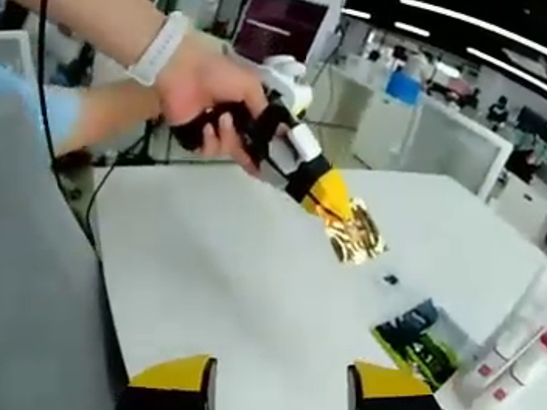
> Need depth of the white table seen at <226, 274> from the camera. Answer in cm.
38.6 cm
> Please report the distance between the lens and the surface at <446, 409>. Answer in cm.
28.2 cm
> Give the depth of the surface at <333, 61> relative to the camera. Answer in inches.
150.5 in
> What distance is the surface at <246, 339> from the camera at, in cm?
31.4 cm
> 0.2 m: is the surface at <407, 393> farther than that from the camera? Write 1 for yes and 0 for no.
0
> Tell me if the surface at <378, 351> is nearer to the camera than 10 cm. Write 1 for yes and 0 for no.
0
